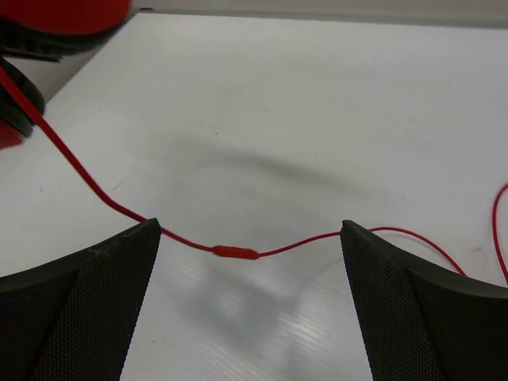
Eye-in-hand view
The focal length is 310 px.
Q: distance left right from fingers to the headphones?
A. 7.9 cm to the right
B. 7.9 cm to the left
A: B
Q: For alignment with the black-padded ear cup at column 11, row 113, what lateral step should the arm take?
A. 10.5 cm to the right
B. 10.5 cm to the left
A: B
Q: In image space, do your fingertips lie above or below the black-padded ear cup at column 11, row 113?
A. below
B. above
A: A
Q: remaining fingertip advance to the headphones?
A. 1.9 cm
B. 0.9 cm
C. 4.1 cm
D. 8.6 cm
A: C
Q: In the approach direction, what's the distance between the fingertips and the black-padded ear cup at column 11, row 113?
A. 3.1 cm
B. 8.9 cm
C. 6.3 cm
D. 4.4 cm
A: A
